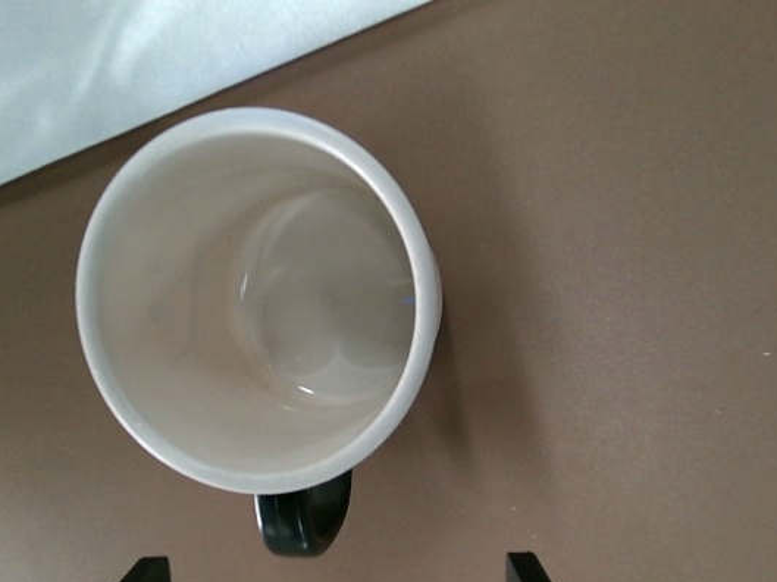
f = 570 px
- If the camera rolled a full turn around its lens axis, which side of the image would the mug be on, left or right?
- Left.
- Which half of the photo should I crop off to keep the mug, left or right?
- Right.
